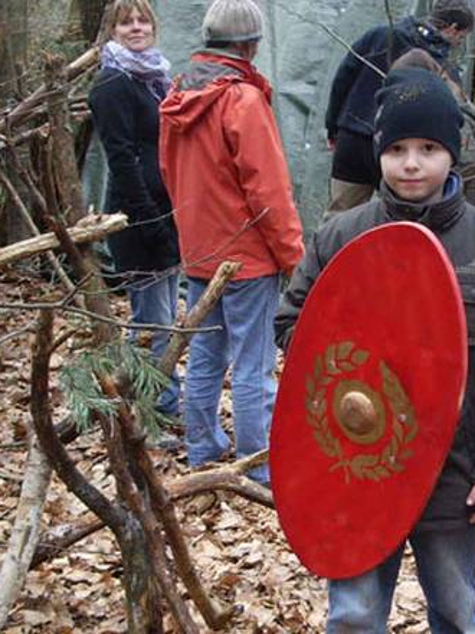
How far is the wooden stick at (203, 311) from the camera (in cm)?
410.9
